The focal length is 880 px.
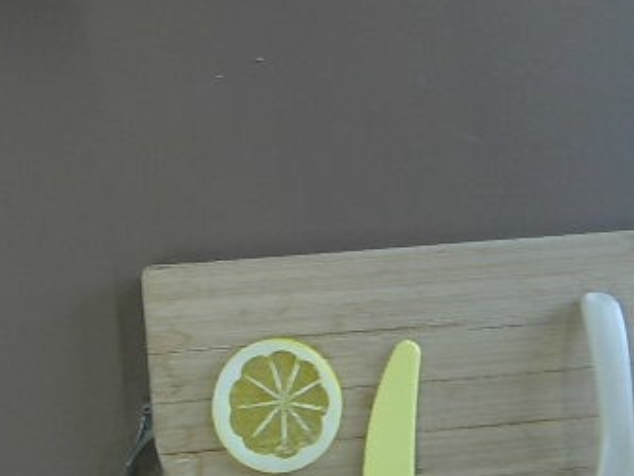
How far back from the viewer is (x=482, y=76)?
0.432 meters

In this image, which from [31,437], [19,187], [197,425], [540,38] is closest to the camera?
[197,425]

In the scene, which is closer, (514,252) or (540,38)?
(514,252)

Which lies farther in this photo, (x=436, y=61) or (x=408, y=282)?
(x=436, y=61)

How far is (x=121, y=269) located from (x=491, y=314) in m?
0.169

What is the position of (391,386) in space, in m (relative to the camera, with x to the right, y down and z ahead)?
(0.031, 0.062, 0.369)

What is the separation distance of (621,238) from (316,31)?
0.172 metres

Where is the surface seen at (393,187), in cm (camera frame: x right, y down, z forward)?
(3.6, -2.4, 42.0)

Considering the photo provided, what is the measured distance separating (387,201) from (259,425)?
126 mm

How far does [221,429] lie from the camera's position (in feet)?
1.162

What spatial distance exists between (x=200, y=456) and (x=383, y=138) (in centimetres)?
17.2

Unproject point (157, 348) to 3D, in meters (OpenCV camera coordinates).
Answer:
(-0.067, 0.046, 0.364)

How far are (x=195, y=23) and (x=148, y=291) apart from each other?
0.464ft

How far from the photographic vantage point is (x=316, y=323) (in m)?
0.375

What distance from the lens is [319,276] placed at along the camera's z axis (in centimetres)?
38.0

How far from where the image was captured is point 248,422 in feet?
1.169

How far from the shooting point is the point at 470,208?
1.380 feet

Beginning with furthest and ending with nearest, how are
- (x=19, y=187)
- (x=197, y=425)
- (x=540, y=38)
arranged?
(x=540, y=38), (x=19, y=187), (x=197, y=425)

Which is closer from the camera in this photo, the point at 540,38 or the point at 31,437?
the point at 31,437

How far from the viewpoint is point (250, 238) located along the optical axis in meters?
0.411

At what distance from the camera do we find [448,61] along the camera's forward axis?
43.2cm

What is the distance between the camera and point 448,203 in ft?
1.379

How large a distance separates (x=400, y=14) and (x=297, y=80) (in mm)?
61
